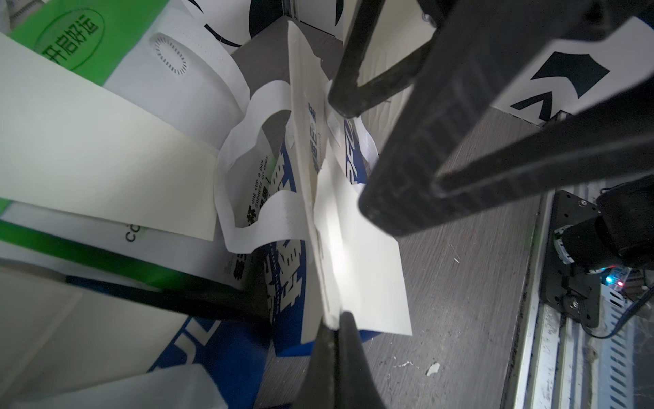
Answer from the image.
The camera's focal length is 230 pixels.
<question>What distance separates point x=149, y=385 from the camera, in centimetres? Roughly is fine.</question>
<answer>12 cm.</answer>
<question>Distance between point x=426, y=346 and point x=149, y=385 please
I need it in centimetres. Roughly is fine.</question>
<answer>29 cm.</answer>
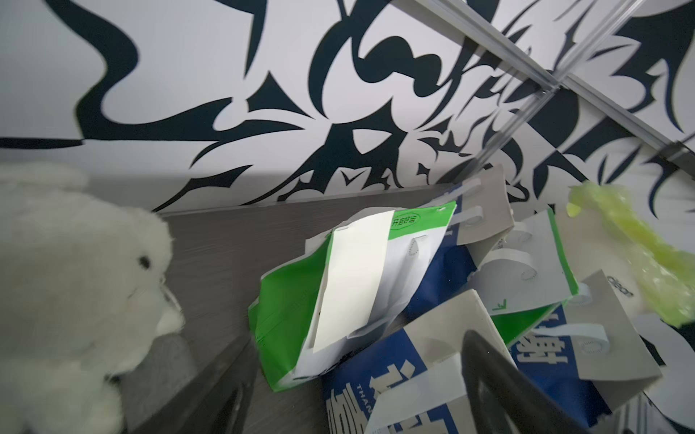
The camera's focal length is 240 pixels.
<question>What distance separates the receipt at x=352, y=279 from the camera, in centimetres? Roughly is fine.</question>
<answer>22 cm.</answer>
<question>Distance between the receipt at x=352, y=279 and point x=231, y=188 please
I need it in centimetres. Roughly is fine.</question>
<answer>33 cm.</answer>
